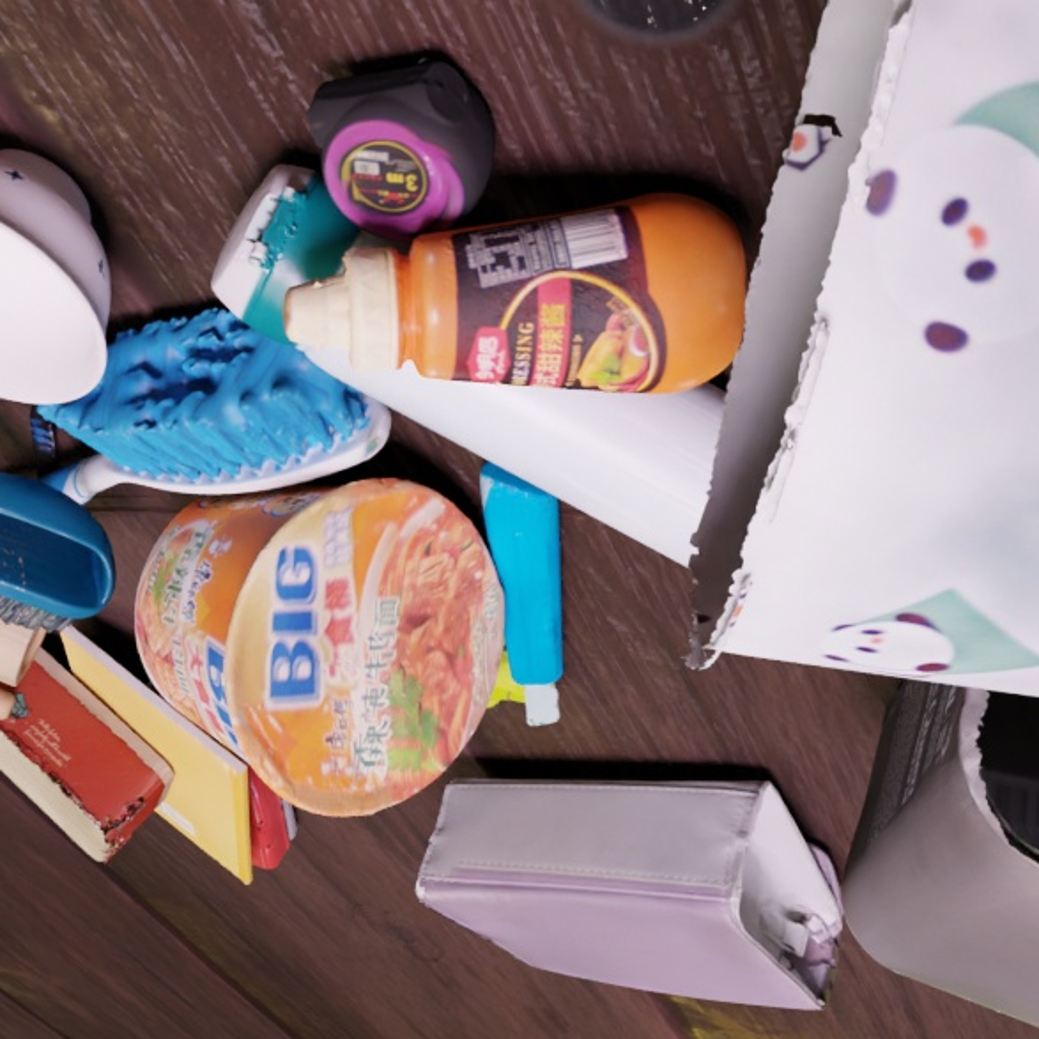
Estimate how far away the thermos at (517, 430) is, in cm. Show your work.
Edge pixels: (232, 224), (708, 483)
Physical span parallel to the image plane ≈ 20.3 cm
Span in the image = √((708 - 232)² + (483 - 224)²) = 542 px
Focal length ≈ 1620 px
Depth = focal length · physical span / span in the image = 1620 · 20.3 / 542 = 60.7 cm
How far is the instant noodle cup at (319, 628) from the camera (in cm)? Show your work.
Edge pixels: (136, 642), (504, 642)
Physical span parallel to the image plane ≈ 16.9 cm
Span in the image = 504 - 136 = 368 px
Depth = focal length · physical span / span in the image = 1620 · 16.9 / 368 = 74.4 cm
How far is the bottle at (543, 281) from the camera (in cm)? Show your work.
Edge pixels: (288, 293), (747, 293)
Physical span parallel to the image plane ≈ 15.3 cm
Span in the image = 747 - 288 = 459 px
Depth = focal length · physical span / span in the image = 1620 · 15.3 / 459 = 54.0 cm
